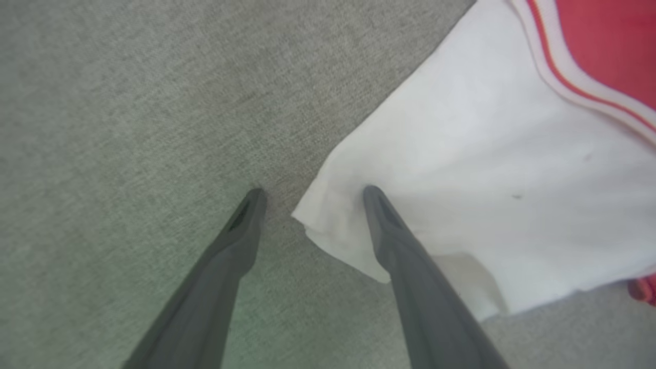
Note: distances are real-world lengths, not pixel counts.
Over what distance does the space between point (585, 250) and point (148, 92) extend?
0.647 ft

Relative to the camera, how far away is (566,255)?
110mm

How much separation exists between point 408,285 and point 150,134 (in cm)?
10.0

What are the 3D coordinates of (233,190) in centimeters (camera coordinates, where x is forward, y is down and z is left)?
(9.5, 0.5, 3.5)

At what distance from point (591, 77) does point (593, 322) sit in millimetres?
122

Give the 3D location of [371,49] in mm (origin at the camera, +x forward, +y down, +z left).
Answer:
(94, -48, -17)

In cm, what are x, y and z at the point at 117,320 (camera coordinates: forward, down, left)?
(9.7, 5.8, 8.4)

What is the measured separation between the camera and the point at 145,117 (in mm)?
91

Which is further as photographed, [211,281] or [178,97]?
[178,97]

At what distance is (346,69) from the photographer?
0.307 ft

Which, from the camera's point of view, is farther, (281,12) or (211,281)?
(281,12)

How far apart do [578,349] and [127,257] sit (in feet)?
0.722

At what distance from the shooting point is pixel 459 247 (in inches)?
4.27

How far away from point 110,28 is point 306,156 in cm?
8.6

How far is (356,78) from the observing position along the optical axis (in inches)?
3.71

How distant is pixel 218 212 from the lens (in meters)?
0.095

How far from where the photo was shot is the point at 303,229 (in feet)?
0.323

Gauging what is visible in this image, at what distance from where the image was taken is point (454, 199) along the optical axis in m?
0.104

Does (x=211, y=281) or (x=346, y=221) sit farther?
(x=346, y=221)

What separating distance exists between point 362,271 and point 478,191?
2.33 inches

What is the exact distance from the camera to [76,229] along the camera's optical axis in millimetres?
93
